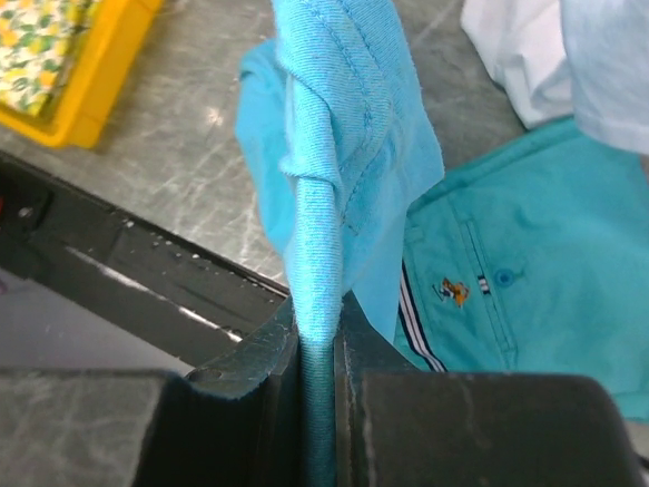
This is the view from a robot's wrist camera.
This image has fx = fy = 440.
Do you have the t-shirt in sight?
yes
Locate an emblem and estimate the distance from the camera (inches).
(505, 276), 16.2 inches
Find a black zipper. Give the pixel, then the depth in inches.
can't see any black zipper
